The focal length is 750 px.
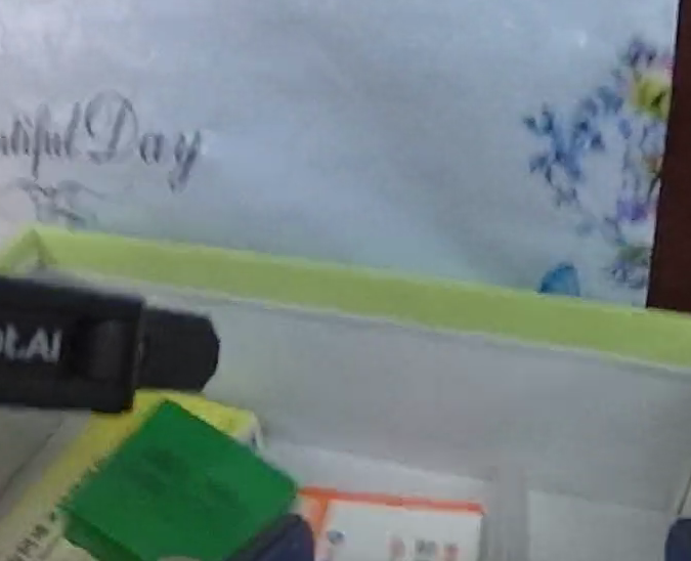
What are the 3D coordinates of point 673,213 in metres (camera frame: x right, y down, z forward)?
(0.094, -0.021, 0.207)

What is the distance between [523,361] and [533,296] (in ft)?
0.077

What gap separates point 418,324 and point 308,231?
0.050 m

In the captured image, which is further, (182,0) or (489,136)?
(182,0)

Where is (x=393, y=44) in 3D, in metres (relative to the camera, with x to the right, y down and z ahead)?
(0.013, -0.070, 0.219)

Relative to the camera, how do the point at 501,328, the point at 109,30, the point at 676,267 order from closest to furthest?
1. the point at 676,267
2. the point at 501,328
3. the point at 109,30

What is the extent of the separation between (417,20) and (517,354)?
4.25 inches

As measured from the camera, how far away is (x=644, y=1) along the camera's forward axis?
7.24 inches

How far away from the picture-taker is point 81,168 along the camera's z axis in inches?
11.52

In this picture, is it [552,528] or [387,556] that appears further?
[552,528]

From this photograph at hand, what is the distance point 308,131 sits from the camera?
0.243 meters

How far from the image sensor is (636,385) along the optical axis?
0.736ft

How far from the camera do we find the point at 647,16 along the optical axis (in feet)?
0.607

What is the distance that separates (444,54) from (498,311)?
8.0 cm

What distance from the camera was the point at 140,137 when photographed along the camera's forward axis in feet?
0.892

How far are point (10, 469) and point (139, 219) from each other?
11.6cm

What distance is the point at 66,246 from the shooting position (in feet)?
0.984

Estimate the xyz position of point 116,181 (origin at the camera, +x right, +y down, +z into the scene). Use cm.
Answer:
(-9.0, -3.9, 28.7)

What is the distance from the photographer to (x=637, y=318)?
21.5cm

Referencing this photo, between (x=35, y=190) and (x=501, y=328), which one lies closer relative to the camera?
(x=501, y=328)

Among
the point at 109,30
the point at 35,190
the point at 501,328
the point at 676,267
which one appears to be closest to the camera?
the point at 676,267

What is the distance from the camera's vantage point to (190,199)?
0.275 m

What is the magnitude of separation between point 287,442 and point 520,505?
9.6cm
